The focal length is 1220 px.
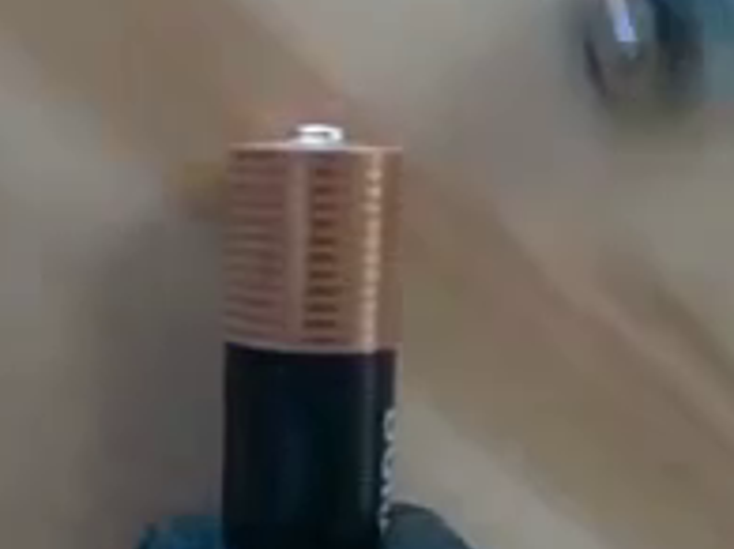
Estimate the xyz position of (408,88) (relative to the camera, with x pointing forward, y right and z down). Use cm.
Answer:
(11.5, 0.3, -1.7)

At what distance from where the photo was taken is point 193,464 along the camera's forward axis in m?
0.11

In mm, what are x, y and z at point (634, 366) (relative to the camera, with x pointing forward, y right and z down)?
(126, 26, 9)

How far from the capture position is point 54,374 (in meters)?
0.11

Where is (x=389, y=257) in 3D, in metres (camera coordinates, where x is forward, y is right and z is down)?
(0.102, 0.001, -0.001)

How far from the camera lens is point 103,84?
4.18 inches

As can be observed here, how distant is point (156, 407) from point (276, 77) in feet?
0.10

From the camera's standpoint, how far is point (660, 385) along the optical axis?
127 mm

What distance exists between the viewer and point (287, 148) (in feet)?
0.32

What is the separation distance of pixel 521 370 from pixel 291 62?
37 millimetres

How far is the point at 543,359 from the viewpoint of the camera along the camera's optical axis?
12.2 cm

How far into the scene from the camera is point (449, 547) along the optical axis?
99 millimetres

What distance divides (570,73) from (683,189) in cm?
1.7

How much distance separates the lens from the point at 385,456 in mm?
102

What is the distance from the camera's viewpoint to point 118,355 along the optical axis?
108mm

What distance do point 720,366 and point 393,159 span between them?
0.05 m
